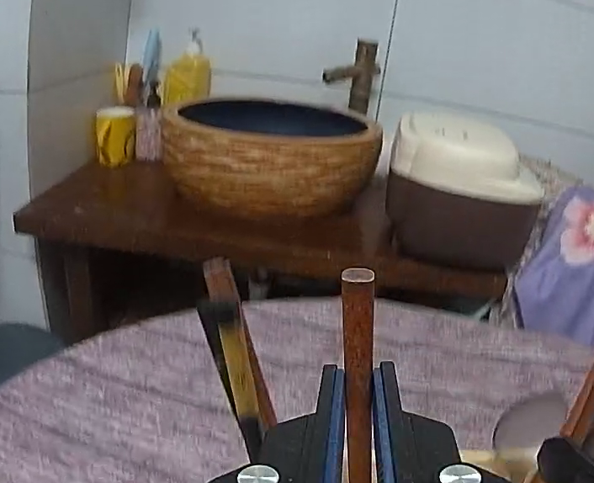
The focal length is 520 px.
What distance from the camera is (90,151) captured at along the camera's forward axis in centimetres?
100.0

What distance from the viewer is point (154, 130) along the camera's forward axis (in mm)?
1004

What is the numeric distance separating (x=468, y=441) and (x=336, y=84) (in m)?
0.849

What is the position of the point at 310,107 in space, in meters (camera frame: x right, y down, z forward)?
(0.025, -0.268, 1.010)

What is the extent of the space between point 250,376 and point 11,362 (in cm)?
81.7

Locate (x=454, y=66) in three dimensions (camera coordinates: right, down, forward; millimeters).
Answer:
(336, -383, 1043)

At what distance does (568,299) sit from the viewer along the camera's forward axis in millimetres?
685

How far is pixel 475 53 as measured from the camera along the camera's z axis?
1.025 m

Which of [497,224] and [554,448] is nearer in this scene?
[554,448]

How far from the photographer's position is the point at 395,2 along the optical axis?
99.9 centimetres

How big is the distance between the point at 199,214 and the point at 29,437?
496 mm

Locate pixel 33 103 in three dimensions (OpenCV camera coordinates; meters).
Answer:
(-0.446, -0.227, 0.763)

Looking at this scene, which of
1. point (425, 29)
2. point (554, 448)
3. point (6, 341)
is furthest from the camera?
point (425, 29)

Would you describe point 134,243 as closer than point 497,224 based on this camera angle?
No

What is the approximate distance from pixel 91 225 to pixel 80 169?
0.275 meters

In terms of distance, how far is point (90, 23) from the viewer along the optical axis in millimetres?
889

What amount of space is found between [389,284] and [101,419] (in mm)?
456

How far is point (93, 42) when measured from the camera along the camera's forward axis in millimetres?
921

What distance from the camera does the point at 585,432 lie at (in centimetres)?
18.6

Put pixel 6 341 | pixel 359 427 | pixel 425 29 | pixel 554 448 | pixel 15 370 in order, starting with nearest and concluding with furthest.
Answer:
pixel 359 427, pixel 554 448, pixel 15 370, pixel 6 341, pixel 425 29

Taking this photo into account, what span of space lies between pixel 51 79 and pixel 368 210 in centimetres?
60.7

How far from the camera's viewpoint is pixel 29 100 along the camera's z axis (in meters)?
0.751

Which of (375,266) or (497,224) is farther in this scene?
(375,266)
